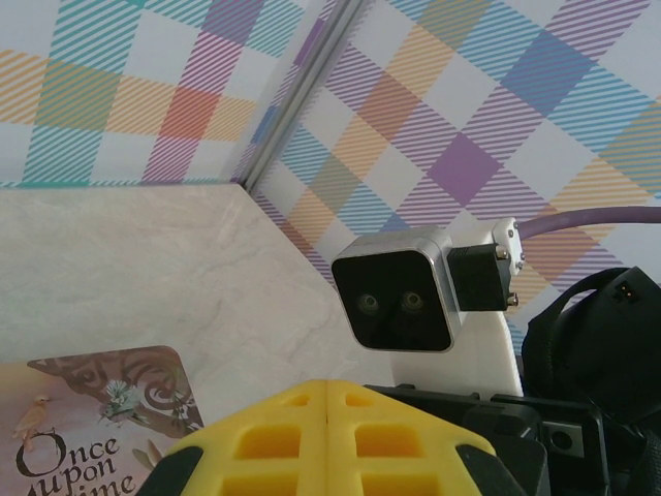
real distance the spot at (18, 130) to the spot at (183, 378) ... 0.38 meters
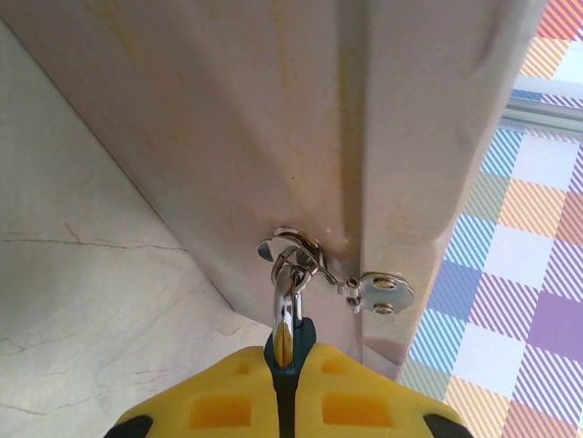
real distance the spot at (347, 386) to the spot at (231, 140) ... 0.05 meters
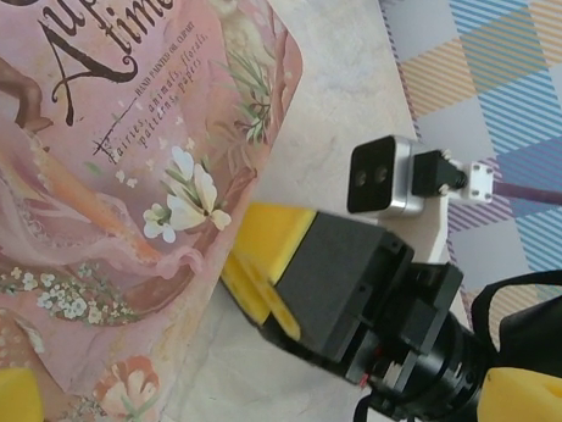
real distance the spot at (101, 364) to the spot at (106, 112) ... 0.07 meters
